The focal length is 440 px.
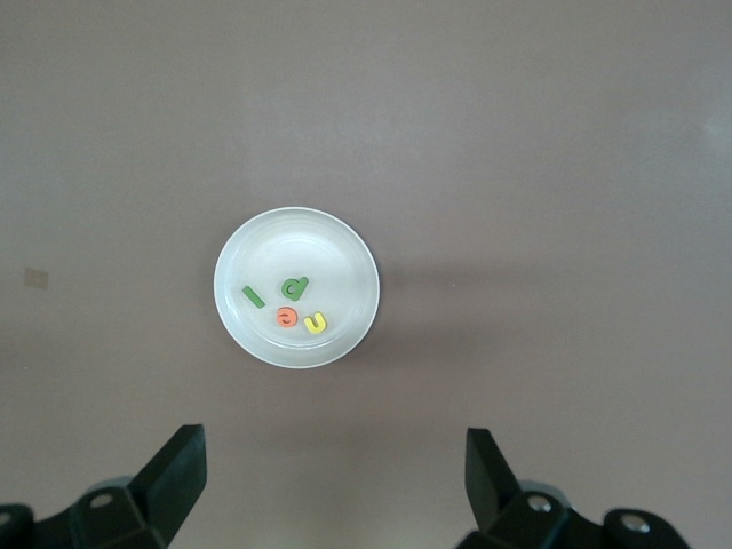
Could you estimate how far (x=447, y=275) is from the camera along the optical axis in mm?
551

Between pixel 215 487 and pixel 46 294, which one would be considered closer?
pixel 46 294

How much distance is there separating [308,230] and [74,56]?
0.337 meters

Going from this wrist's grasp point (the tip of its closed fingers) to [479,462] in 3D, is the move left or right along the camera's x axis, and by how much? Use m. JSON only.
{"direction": "right", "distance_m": 0.043}

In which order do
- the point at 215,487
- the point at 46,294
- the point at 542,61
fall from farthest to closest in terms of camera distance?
the point at 215,487 → the point at 46,294 → the point at 542,61

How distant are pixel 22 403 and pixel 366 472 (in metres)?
0.470

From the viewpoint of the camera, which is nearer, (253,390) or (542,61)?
(542,61)

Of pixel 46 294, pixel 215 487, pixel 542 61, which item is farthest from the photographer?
pixel 215 487

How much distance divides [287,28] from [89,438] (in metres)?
0.586

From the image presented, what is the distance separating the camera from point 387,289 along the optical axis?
1.821ft

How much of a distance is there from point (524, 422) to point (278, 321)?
1.139ft

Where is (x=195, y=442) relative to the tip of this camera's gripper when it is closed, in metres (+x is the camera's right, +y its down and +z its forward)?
(-0.045, -0.007, -0.023)

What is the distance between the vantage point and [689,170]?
0.527 m

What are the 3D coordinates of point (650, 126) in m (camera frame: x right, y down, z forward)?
(0.333, -0.178, 0.519)

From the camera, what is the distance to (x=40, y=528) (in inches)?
4.05

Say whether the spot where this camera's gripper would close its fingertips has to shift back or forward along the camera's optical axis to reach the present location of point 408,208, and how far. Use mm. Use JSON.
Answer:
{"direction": "forward", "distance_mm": 374}

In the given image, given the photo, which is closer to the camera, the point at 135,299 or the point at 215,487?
the point at 135,299

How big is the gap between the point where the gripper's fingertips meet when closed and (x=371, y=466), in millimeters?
474

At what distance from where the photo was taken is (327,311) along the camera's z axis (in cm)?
55.7

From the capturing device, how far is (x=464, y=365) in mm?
570

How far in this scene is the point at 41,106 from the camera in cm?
52.1

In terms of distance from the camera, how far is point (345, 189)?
1.754 ft

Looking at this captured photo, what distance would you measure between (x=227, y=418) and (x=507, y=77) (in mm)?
551

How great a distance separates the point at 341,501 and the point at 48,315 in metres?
0.457

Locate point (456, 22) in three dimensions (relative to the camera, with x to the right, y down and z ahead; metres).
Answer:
(0.101, -0.290, 0.502)

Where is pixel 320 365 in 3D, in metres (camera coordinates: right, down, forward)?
(-0.062, 0.115, 0.572)

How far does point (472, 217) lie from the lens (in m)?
0.539
